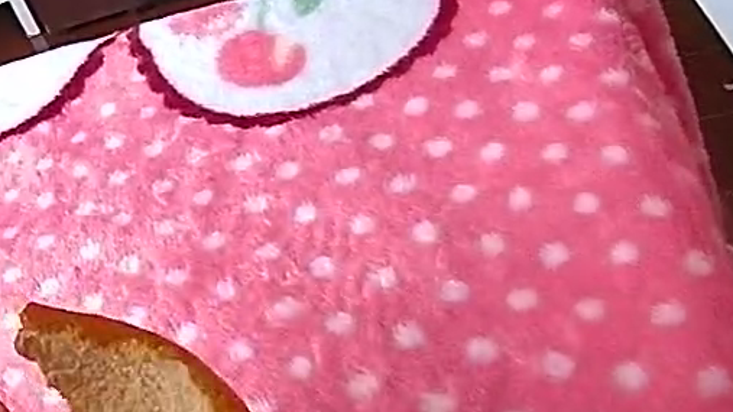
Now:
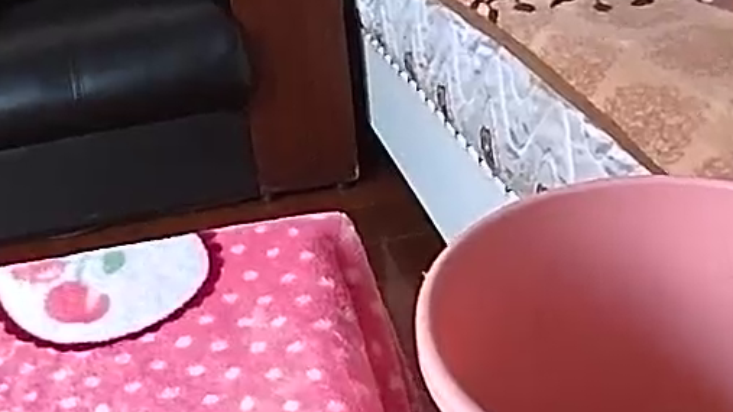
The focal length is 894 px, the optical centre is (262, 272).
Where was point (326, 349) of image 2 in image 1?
[626, 113]
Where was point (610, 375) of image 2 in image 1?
out of view
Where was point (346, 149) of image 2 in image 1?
out of view
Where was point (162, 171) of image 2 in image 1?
out of view
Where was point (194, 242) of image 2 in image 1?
out of view
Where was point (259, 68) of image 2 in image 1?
out of view
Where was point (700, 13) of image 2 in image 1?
out of view
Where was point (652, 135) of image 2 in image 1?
out of view
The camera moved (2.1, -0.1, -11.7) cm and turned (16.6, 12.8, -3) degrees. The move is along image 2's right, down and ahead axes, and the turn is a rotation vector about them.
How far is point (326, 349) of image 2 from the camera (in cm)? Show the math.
Match in image 1: (626, 113)
Lens distortion: too large to triangulate
Depth by eye: about 36.7 cm
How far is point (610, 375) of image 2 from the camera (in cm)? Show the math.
Match in image 1: out of view, so can't triangulate
Depth by eye: about 43.9 cm
